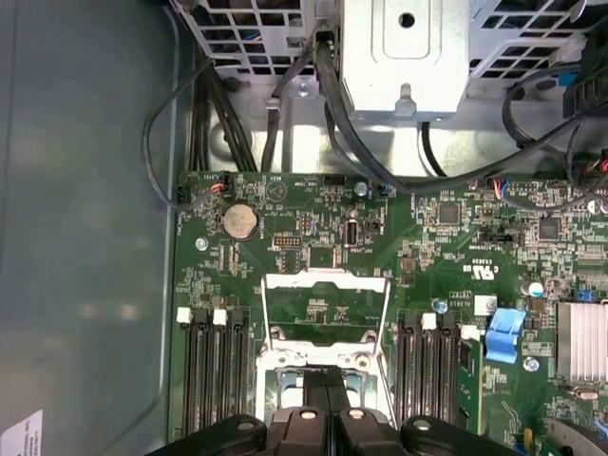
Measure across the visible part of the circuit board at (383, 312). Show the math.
Physical span ≈ 22.4 cm
Edge pixels: (175, 303), (556, 320)
Span in pixels = √((556 - 175)² + (320 - 303)²) = 381 px
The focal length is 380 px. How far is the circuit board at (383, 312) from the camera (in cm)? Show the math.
Depth = focal length · physical span / span in pixels = 380 · 22.4 / 381 = 22.3 cm
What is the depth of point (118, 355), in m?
0.171
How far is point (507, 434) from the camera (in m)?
0.215
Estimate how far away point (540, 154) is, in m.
0.232
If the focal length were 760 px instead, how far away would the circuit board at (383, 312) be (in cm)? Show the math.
Depth = focal length · physical span / span in pixels = 760 · 22.4 / 381 = 44.7 cm
